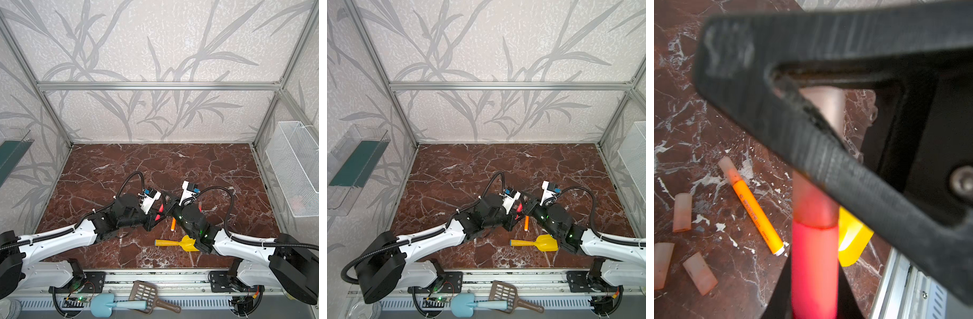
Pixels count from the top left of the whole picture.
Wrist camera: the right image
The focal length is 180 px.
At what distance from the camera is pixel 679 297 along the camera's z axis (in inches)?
6.72

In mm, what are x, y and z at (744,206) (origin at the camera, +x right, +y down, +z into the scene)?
(-86, 54, 225)

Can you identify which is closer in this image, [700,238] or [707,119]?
[700,238]

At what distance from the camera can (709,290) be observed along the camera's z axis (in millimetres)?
178

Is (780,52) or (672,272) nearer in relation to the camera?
(780,52)

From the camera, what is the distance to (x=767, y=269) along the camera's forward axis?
84 mm

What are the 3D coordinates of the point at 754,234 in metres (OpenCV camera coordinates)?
(-0.074, 0.087, 0.223)

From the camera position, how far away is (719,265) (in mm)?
194

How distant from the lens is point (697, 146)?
0.236 m

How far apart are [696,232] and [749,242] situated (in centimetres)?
5.8

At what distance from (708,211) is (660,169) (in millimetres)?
71

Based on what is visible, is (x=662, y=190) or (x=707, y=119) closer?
(x=662, y=190)

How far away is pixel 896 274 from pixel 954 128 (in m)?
0.325

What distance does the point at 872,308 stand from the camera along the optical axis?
0.065m

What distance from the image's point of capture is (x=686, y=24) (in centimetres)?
31.0

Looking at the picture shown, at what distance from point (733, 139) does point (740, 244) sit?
13.5 centimetres

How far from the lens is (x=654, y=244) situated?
17.8 centimetres
